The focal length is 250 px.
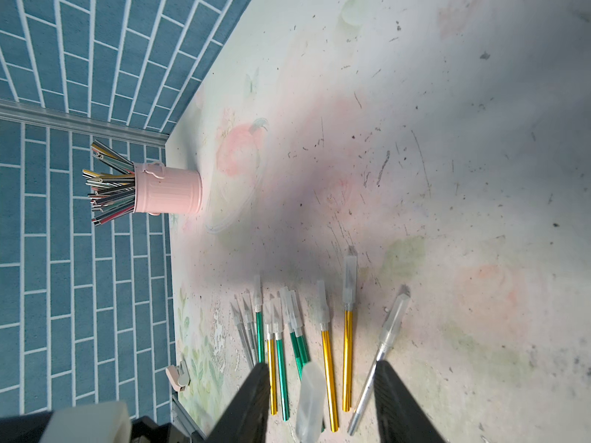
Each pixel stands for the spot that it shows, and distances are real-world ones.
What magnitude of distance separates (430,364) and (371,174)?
5.90 inches

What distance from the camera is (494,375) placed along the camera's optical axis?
5.79 inches

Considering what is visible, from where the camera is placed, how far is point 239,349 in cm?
42.1

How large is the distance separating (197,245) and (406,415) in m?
0.574

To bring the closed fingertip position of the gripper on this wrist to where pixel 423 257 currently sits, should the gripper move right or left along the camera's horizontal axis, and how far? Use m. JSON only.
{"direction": "right", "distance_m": 0.090}

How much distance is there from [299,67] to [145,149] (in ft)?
2.270

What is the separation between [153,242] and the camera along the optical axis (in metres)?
0.786

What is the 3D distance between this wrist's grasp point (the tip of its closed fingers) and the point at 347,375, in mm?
169

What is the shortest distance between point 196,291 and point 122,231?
1.094ft

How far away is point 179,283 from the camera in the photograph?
68.8cm

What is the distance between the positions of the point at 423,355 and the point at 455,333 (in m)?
0.032

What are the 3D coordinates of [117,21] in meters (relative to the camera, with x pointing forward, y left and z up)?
(0.460, 0.300, 0.316)

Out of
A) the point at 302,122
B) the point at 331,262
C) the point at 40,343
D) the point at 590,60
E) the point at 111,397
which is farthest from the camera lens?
the point at 111,397

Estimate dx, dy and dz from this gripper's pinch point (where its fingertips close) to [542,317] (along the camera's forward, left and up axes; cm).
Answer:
(3.7, -13.3, 0.2)

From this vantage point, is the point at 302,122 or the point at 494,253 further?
the point at 302,122

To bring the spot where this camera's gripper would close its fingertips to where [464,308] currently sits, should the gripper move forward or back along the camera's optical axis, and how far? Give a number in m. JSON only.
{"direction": "forward", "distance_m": 0.068}

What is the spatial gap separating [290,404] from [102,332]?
62.5 centimetres

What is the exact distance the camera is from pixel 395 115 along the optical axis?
7.99 inches

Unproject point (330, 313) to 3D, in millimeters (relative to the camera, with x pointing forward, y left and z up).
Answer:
(258, -38, -91)

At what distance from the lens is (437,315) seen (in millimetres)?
174

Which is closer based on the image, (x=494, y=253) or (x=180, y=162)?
(x=494, y=253)

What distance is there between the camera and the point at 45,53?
518mm

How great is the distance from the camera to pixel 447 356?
169mm

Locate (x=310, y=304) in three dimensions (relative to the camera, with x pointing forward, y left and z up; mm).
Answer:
(284, -19, -90)

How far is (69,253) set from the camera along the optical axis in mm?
673

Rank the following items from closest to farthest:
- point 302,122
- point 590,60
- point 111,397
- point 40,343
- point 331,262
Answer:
1. point 590,60
2. point 331,262
3. point 302,122
4. point 40,343
5. point 111,397

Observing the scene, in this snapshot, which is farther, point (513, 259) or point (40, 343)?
point (40, 343)
